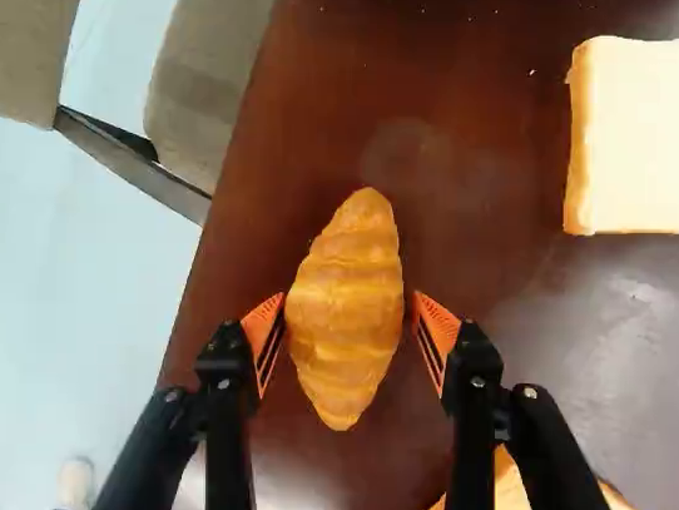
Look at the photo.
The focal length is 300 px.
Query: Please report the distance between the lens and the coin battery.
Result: I can't find the coin battery in this picture.
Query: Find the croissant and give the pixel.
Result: [347, 305]
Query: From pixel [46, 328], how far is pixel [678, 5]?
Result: 60.0 inches.
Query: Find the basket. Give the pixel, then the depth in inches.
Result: I don't see the basket anywhere in the frame.
